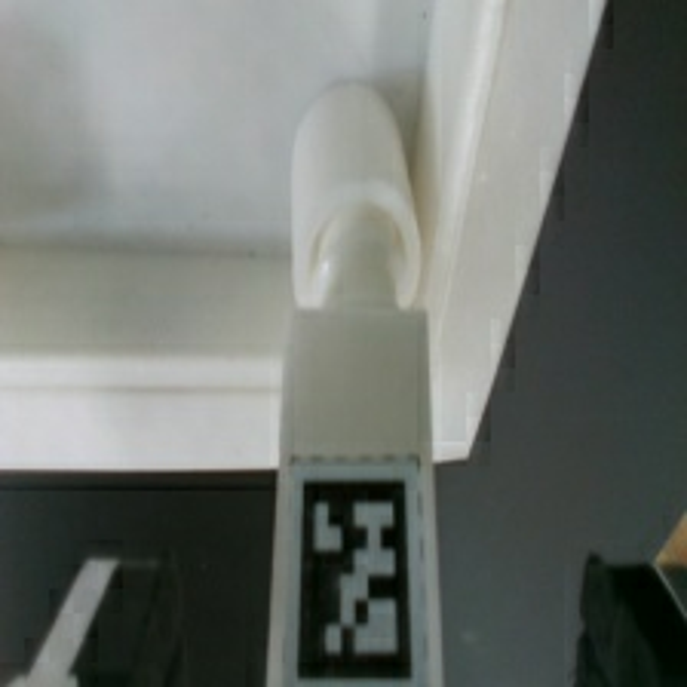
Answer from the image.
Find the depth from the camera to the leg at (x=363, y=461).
0.095 m

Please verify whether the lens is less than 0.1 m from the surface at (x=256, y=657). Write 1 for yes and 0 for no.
0

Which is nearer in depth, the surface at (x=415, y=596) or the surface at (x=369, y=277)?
the surface at (x=415, y=596)

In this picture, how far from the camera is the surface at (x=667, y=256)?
0.172 m

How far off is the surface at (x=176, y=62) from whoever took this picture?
0.124 m

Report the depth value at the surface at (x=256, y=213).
0.144 m

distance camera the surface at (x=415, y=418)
0.097 m

